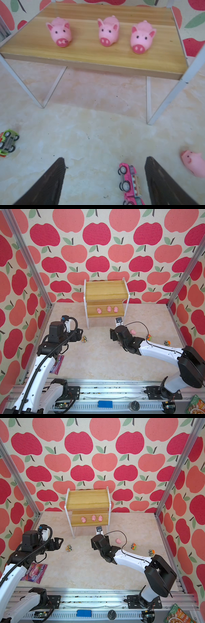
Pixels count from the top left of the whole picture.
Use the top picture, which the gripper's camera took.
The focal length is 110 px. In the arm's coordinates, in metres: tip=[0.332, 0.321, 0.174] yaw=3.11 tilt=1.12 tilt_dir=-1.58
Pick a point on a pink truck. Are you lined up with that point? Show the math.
Pink truck: at (128, 179)
Going straight down, the gripper lands at: (107, 181)
Error right in the image ≈ 0.037 m
Error up in the image ≈ 0.001 m
Image right, in the arm's axes = (cos(yaw), sin(yaw)) = (cos(3.11), sin(3.11)) = (-1.000, 0.032)
Image up, in the arm's axes = (-sin(yaw), cos(yaw)) = (-0.032, -1.000)
Move = error right × image right + error up × image up = 0.037 × (-1.000, 0.032) + 0.001 × (-0.032, -1.000) = (-0.037, 0.000) m
Target = tip + move = (0.332, 0.321) + (-0.037, 0.000) = (0.295, 0.321) m
Length of the move = √((-0.037)² + 0.000²) = 0.037 m
Lined up (within 0.02 m)? 0.037 ≥ 0.02, so no
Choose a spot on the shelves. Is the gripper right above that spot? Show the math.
Shelves: at (90, 53)
Going straight down, the gripper lands at: (107, 181)
Error right in the image ≈ -0.023 m
Error up in the image ≈ 0.145 m
Image right, in the arm's axes = (cos(yaw), sin(yaw)) = (cos(3.11), sin(3.11)) = (-1.000, 0.032)
Image up, in the arm's axes = (-sin(yaw), cos(yaw)) = (-0.032, -1.000)
Move = error right × image right + error up × image up = -0.023 × (-1.000, 0.032) + 0.145 × (-0.032, -1.000) = (0.018, -0.146) m
Target = tip + move = (0.332, 0.321) + (0.018, -0.146) = (0.350, 0.175) m
Length of the move = √(0.018² + (-0.146)²) = 0.147 m
Lined up (within 0.02 m)? 0.147 ≥ 0.02, so no
